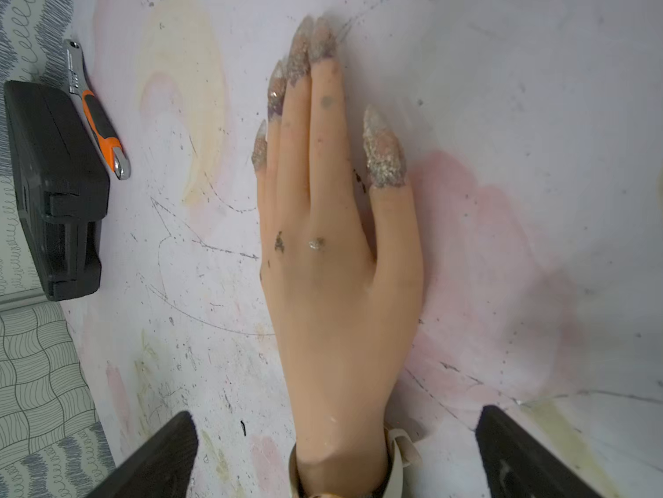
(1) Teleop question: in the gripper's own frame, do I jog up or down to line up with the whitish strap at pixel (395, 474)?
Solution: down
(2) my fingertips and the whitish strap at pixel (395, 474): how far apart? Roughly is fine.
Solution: ~6 cm
